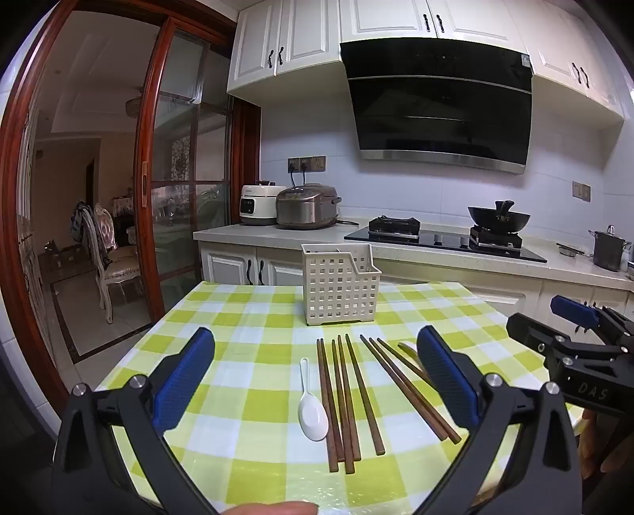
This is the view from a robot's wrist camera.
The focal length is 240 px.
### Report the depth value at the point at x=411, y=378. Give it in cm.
Roughly 31.0cm.

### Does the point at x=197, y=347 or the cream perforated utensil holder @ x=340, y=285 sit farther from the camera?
The cream perforated utensil holder @ x=340, y=285.

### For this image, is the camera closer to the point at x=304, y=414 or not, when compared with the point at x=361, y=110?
Yes.

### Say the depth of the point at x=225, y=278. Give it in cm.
Roughly 113.8cm.

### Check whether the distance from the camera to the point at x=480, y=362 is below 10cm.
No.

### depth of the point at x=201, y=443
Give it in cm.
Roughly 19.3cm.

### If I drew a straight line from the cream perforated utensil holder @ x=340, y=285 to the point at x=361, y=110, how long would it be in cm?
Roughly 97.2cm.

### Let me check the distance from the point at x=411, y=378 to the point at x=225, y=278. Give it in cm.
Roughly 101.7cm.

